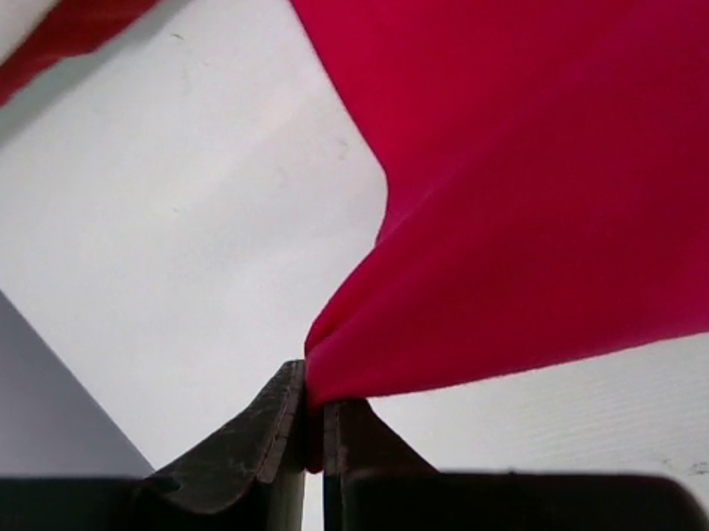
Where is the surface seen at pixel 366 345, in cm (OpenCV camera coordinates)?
(0.3, 1.9, 13.5)

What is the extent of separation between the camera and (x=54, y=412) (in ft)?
1.22

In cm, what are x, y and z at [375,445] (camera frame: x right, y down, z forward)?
(0.3, 2.7, 8.7)

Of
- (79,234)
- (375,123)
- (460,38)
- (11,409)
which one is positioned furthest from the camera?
(11,409)

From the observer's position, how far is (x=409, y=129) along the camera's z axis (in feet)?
0.69

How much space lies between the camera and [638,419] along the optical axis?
235 mm

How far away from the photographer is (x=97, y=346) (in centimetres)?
32.5

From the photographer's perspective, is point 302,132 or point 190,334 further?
point 190,334

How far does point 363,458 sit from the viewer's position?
0.267 feet

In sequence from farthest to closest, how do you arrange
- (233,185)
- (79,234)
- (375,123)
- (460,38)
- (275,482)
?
(79,234) → (233,185) → (375,123) → (460,38) → (275,482)

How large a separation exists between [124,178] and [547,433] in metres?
0.22

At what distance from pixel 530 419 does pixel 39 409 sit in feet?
1.01

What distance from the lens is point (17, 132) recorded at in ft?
0.90

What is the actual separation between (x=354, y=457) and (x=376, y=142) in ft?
0.51

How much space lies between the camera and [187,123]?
0.798 ft

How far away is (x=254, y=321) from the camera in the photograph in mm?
278

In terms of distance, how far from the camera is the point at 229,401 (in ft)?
1.01

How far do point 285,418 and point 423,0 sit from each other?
14.7 centimetres

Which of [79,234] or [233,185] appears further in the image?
[79,234]

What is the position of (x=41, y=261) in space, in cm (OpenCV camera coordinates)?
(-16.9, -0.2, 30.9)

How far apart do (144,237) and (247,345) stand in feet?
0.23

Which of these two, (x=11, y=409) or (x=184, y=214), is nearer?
(x=184, y=214)
